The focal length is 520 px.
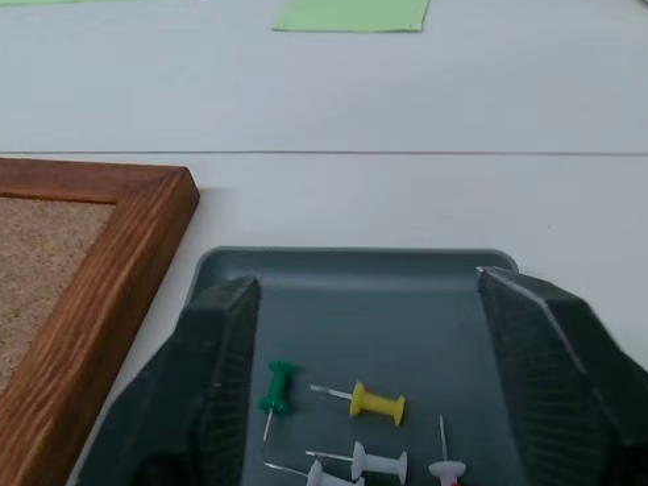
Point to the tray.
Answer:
(358, 279)

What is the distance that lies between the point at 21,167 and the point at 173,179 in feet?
0.21

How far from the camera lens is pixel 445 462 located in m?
0.13

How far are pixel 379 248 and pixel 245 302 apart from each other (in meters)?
0.08

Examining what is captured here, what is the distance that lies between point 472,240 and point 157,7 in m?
0.25

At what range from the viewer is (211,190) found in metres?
0.20

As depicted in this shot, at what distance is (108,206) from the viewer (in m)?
0.18

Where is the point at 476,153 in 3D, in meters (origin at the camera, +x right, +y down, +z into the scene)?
(0.061, -0.036, 0.208)

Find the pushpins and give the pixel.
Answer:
(358, 465)

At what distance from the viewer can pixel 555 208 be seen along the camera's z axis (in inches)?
7.29

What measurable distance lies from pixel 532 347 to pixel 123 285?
0.12 meters

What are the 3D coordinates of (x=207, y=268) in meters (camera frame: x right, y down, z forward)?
(-0.038, 0.008, 0.168)

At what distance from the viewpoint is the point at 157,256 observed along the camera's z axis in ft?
0.56

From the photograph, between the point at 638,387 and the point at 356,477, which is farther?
the point at 356,477

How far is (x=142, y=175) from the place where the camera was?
189 millimetres

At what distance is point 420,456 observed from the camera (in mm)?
136

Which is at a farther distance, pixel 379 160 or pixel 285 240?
pixel 379 160

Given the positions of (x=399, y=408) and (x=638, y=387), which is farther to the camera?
(x=399, y=408)

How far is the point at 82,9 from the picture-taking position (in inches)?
12.54
